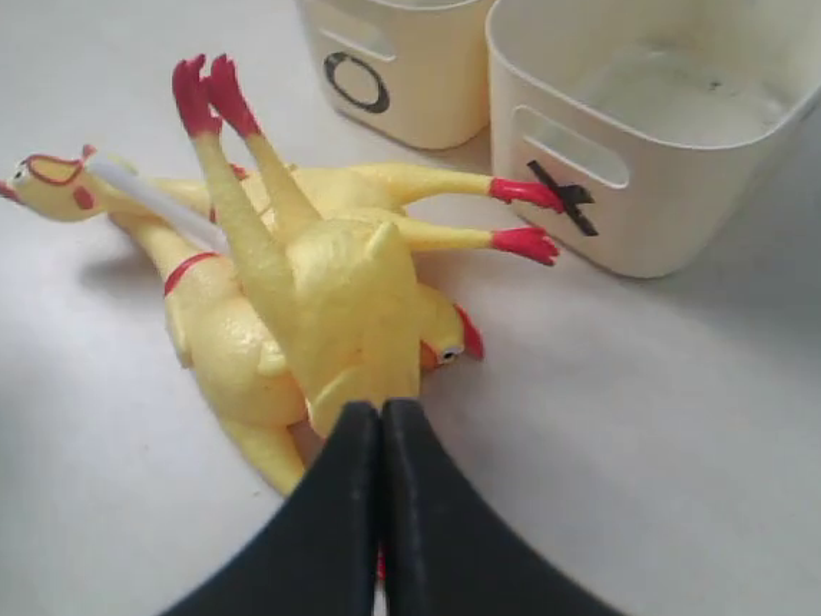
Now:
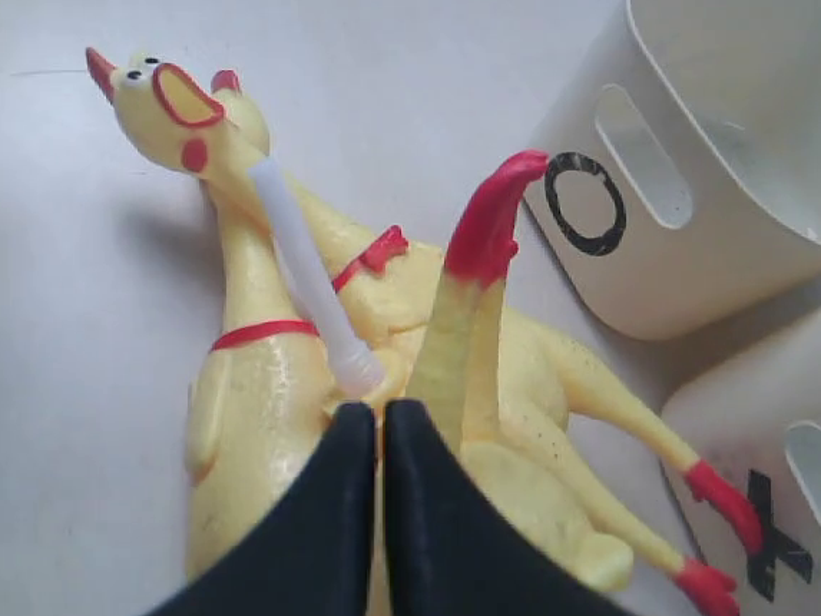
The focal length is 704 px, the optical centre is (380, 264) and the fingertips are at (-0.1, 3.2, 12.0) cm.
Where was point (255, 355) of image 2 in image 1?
[186, 283]
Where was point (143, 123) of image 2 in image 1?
[45, 201]
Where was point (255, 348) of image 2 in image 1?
[184, 279]
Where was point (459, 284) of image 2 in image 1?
[197, 139]
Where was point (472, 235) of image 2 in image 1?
[184, 111]
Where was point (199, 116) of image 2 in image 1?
[68, 173]
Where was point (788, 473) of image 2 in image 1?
[536, 149]
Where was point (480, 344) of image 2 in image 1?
[275, 179]
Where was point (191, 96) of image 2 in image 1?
[57, 165]
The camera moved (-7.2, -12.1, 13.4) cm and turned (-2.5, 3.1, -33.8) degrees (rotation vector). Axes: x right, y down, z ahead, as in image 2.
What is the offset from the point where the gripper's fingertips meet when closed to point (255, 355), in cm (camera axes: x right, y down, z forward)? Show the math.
Match in image 1: (186, 283)
Lens distortion: small
With the camera's turn undone = (186, 283) rotated by (2.5, -3.1, 33.8) degrees = (177, 130)
Parallax in y = 130 - 355 = -225 px
Pixels from centre = 130 - 264 = -134 px
Depth = (focal length × move down - pixels from centre × move ahead) / parallax = (704 × (-12.1) - (-134) × 13.4) / (-225) = (-8518.4 - (-1795.6)) / (-225) = -6722.8 / (-225) = 29.9 cm
Right of the camera = (x - centre x) × depth / focal length = (255 - 380) × 29.9 / 704 = -5.3 cm
Down from the camera = (y - centre y) × depth / focal length = (355 - 264) × 29.9 / 704 = 3.9 cm
Offset = (right, down, depth) - fingertips = (-5.3, 3.9, 29.9) - (-0.1, 3.2, 12.0) = (-5.2, 0.7, 17.9) cm
Between the fingers? no
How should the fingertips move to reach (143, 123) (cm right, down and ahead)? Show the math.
Match in image 1: (45, 201)
Lens distortion: small
With the camera's turn undone = (45, 201) rotated by (2.5, -3.1, 33.8) degrees = (100, -24)
Parallax in y = -24 - 123 = -147 px
Pixels from centre = -24 - 264 = -288 px
Depth = (focal length × move down - pixels from centre × move ahead) / parallax = (704 × (-12.1) - (-288) × 13.4) / (-147) = (-8518.4 - (-3859.2)) / (-147) = -4659.2 / (-147) = 31.7 cm
Right of the camera = (x - centre x) × depth / focal length = (143 - 380) × 31.7 / 704 = -10.7 cm
Down from the camera = (y - centre y) × depth / focal length = (123 - 264) × 31.7 / 704 = -6.3 cm
Offset = (right, down, depth) - fingertips = (-10.7, -6.3, 31.7) - (-0.1, 3.2, 12.0) = (-10.6, -9.5, 19.7) cm
Between the fingers? no
